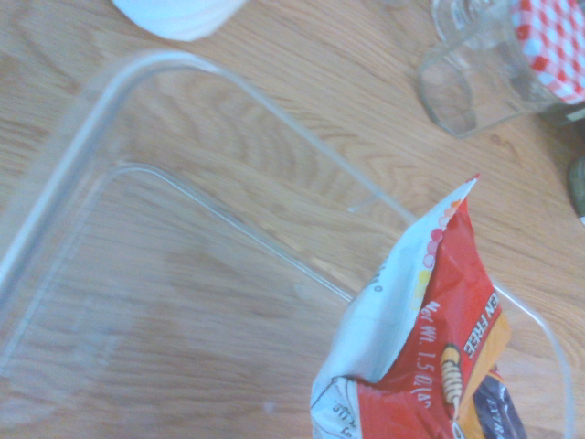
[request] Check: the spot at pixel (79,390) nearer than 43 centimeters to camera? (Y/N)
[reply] Y
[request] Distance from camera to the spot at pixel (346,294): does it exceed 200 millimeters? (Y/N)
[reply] Y
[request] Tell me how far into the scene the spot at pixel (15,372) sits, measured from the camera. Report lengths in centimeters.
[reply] 27.2 centimeters
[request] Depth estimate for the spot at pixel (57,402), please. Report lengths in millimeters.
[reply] 279 millimeters
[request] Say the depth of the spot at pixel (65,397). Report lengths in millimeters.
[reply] 281 millimeters
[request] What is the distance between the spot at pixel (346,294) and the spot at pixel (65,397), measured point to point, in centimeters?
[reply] 20.3 centimeters
